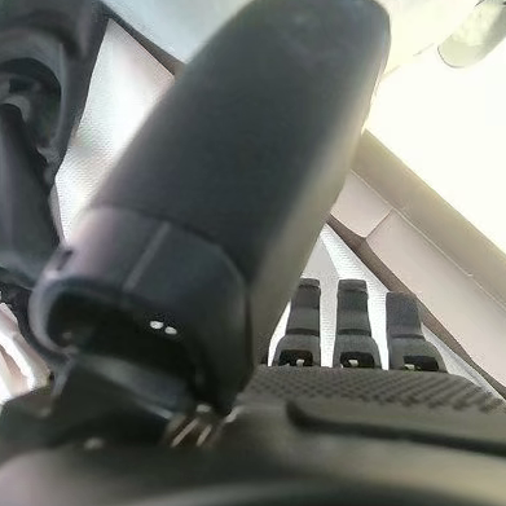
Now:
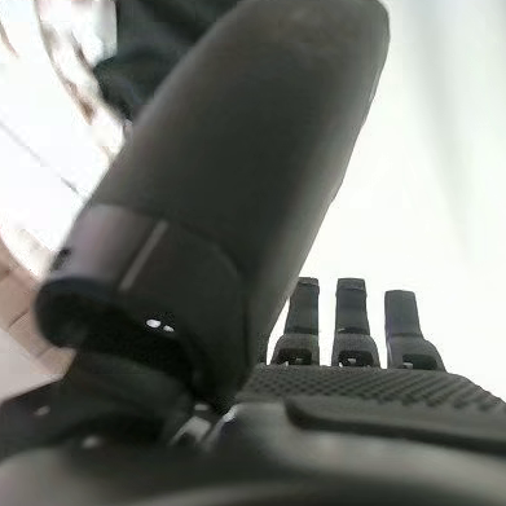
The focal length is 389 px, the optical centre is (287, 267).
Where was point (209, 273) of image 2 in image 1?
on the gripper
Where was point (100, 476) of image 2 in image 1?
on the gripper
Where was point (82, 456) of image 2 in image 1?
on the gripper
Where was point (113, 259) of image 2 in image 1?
on the gripper
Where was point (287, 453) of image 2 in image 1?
on the gripper
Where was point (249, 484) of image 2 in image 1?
on the gripper
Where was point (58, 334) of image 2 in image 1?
on the gripper
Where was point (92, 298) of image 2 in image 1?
on the gripper
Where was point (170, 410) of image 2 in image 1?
on the gripper
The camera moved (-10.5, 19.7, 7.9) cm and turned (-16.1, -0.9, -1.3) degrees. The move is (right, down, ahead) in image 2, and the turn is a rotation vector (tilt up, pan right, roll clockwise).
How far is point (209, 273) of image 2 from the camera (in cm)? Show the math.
Match in image 1: it moves with the camera, so can't triangulate
Estimated depth ≈ 5.2 cm
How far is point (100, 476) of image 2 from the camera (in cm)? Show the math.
Match in image 1: it moves with the camera, so can't triangulate
Estimated depth ≈ 4.9 cm
